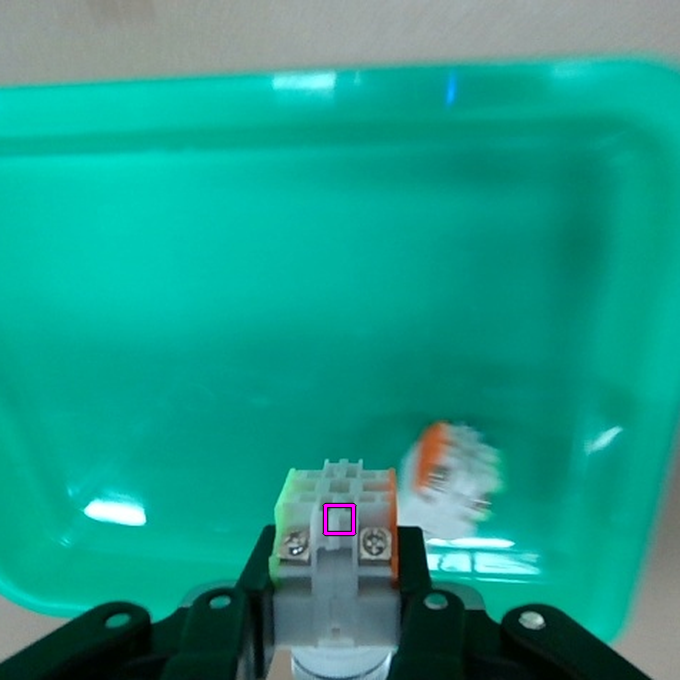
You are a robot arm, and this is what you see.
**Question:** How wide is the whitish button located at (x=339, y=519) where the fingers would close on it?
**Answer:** 0.030 m

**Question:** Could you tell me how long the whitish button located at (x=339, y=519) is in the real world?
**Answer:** 0.048 m

